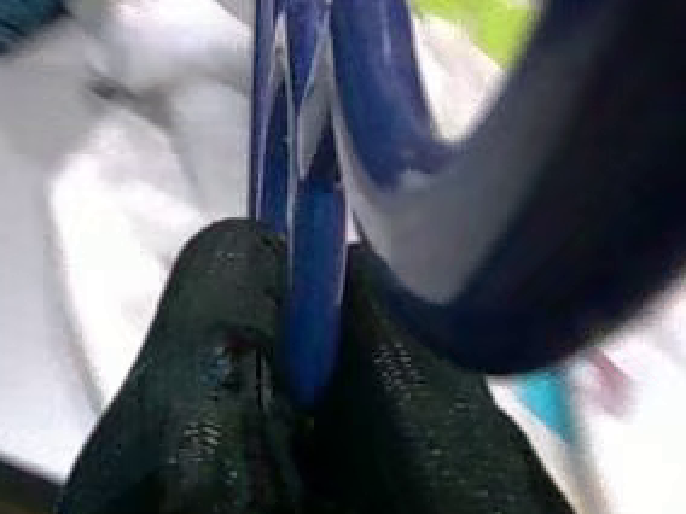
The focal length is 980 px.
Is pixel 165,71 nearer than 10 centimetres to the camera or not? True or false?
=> false
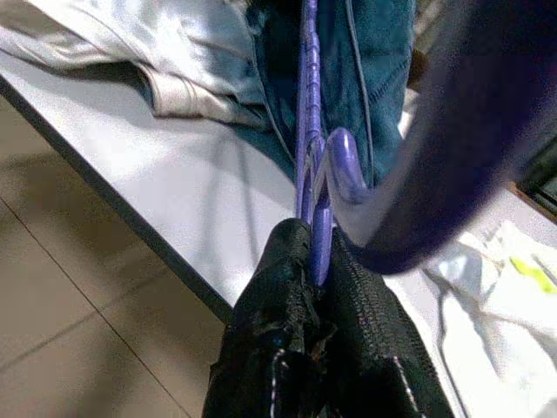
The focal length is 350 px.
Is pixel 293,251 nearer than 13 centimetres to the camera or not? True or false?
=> true
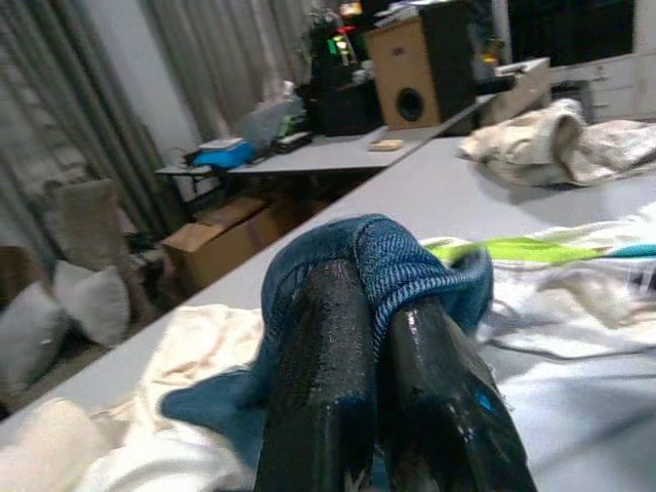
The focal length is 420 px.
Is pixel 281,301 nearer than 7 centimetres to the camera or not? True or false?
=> false
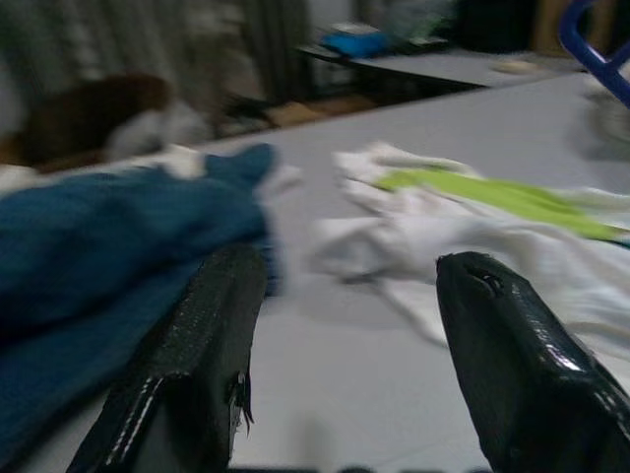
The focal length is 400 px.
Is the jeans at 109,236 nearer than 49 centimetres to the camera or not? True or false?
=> true
